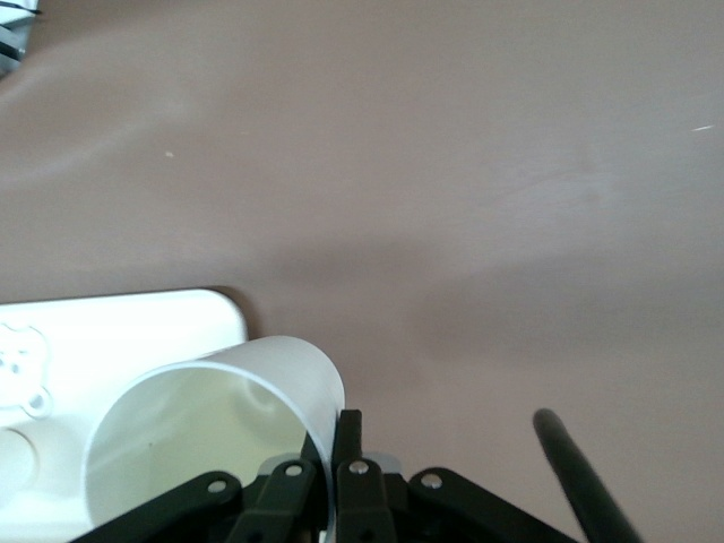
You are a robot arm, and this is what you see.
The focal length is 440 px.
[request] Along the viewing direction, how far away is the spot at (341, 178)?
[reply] 32.7 centimeters
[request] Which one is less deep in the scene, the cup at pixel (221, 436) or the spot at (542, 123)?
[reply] the cup at pixel (221, 436)
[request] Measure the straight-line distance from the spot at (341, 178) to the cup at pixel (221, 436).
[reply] 20.5 centimeters
